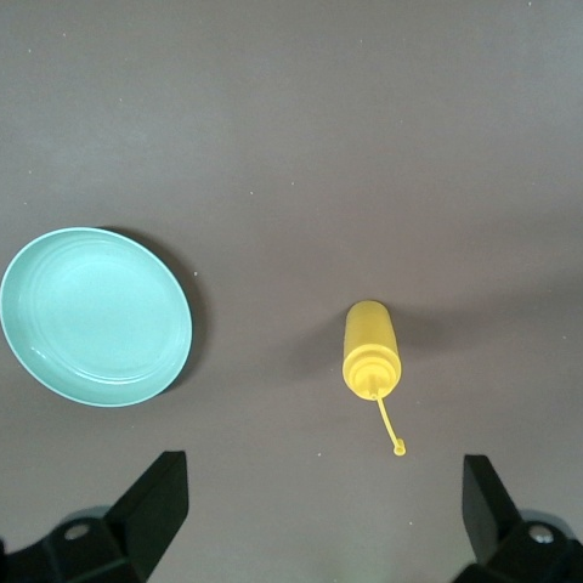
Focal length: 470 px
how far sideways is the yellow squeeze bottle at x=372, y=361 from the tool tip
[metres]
0.02 m to the right, more or less.
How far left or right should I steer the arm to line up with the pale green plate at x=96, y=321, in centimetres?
Roughly 27 cm to the left for the pale green plate at x=96, y=321.
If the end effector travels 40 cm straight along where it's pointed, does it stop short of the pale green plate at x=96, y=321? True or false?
false
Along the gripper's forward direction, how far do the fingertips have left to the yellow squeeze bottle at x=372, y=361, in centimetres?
21 cm or so.
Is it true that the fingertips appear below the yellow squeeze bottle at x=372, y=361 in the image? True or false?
True.
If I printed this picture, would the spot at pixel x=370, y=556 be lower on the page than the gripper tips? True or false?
True.
